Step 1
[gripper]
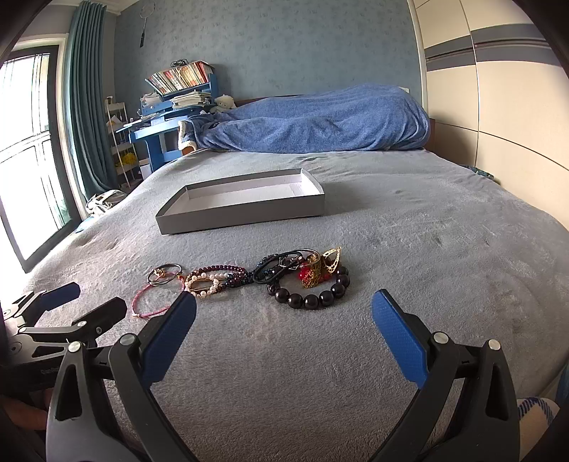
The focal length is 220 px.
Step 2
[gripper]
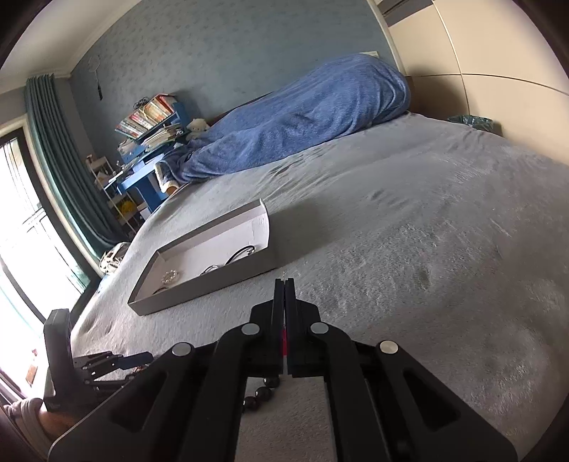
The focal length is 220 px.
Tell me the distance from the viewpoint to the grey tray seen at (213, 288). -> ~31.0 cm
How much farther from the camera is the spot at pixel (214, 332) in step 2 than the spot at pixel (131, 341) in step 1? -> 18.5 cm
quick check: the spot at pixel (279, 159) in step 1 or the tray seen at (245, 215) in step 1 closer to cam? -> the tray seen at (245, 215) in step 1
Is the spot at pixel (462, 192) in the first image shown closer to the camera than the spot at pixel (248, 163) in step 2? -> yes
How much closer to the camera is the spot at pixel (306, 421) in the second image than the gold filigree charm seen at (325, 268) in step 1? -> 11.0 cm
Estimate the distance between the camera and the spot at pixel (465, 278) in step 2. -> ~16.1 cm
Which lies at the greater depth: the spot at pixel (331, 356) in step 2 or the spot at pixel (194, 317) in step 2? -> the spot at pixel (194, 317) in step 2
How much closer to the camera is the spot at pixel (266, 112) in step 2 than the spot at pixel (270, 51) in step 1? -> 32.5 cm
